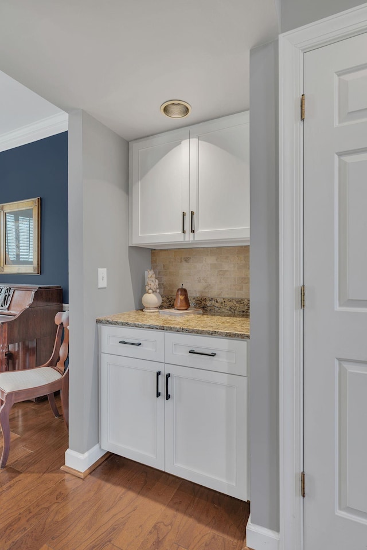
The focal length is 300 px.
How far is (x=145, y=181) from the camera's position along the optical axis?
83.2 inches

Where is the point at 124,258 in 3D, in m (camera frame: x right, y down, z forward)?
(-0.42, -0.12, 2.16)

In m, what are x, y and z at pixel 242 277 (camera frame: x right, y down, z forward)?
(0.41, 0.01, 2.08)

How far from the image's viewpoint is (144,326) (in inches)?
68.4

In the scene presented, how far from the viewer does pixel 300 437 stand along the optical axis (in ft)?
3.97

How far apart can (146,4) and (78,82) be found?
1.98ft

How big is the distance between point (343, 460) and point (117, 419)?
1232 millimetres

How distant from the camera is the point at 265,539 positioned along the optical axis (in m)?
1.29

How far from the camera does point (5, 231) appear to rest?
3.43 m

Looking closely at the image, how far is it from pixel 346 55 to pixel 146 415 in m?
1.92

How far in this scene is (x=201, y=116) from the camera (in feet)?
6.10

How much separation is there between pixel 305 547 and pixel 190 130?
220 centimetres

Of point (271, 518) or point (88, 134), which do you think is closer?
point (271, 518)

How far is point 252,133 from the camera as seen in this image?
52.4 inches

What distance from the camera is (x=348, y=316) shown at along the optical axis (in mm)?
1130

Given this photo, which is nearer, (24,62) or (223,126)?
(24,62)

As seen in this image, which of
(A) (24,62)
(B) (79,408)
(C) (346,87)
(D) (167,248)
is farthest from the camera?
(D) (167,248)

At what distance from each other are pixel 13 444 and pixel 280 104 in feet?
8.58

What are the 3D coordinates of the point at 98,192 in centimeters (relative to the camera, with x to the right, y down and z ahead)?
(-54, -52, 191)

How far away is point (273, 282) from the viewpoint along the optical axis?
1284mm

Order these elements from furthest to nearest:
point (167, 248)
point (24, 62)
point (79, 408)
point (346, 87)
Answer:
point (167, 248) > point (79, 408) > point (24, 62) > point (346, 87)

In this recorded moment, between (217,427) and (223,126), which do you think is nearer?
(217,427)

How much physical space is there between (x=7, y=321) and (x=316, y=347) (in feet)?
7.85
